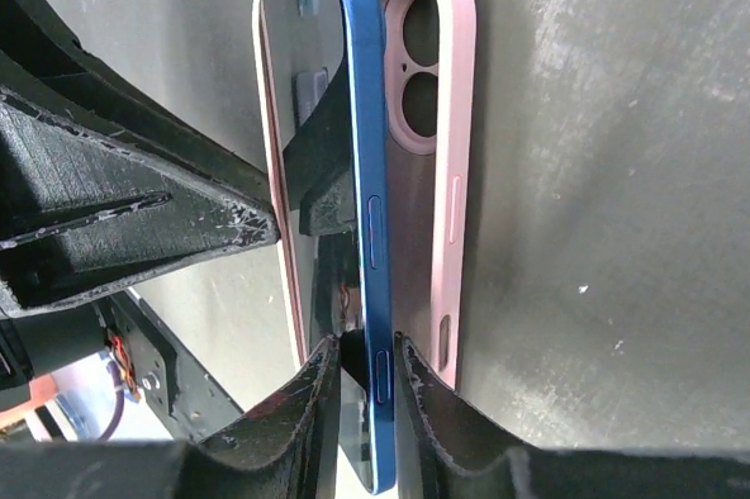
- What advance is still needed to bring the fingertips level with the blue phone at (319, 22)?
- 0.046 m
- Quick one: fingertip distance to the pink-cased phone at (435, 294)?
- 0.027 m
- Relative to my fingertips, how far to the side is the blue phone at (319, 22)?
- left by 0.012 m
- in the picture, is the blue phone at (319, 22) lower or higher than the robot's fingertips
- higher
